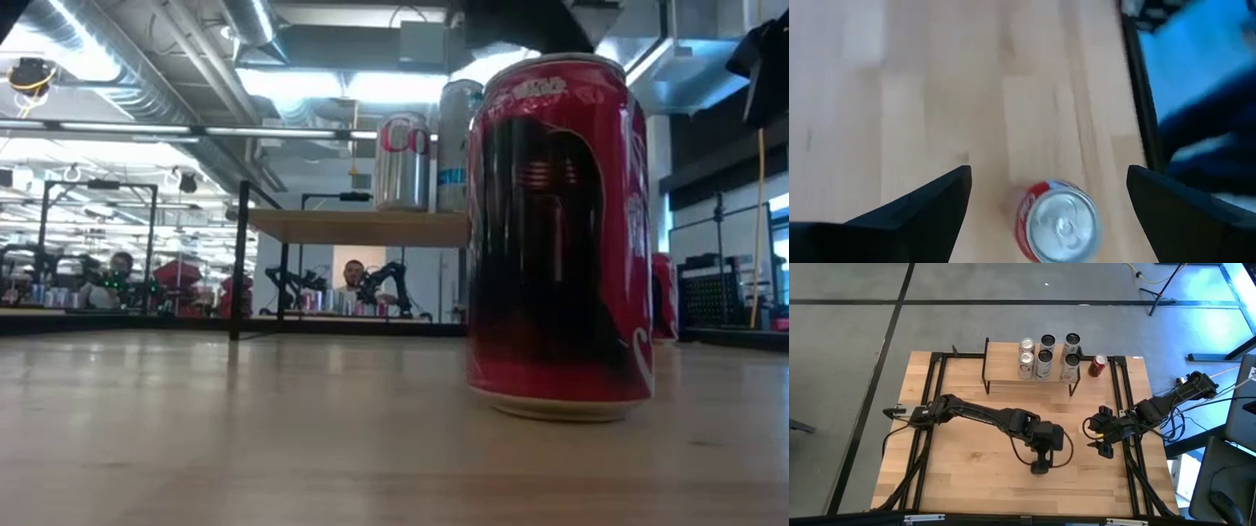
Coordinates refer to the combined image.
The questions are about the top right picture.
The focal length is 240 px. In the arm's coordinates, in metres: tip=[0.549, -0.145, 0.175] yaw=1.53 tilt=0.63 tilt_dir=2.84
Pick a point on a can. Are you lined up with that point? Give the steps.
Can: at (1061, 225)
Going straight down, the gripper lands at: (1006, 188)
Error right in the picture ≈ 0.027 m
Error up in the picture ≈ -0.029 m
Picture right, in the arm's axes = (cos(yaw), sin(yaw)) = (cos(1.53), sin(1.53)) = (0.041, 0.999)
Picture up, in the arm's axes = (-sin(yaw), cos(yaw)) = (-0.999, 0.041)
Move = error right × picture right + error up × picture up = 0.027 × (0.041, 0.999) + (-0.029) × (-0.999, 0.041) = (0.030, 0.026) m
Goal = tip + move = (0.549, -0.145) + (0.030, 0.026) = (0.579, -0.119) m
Length of the move = √(0.030² + 0.026²) = 0.040 m
Lined up (within 0.02 m)? 0.040 ≥ 0.02, so no
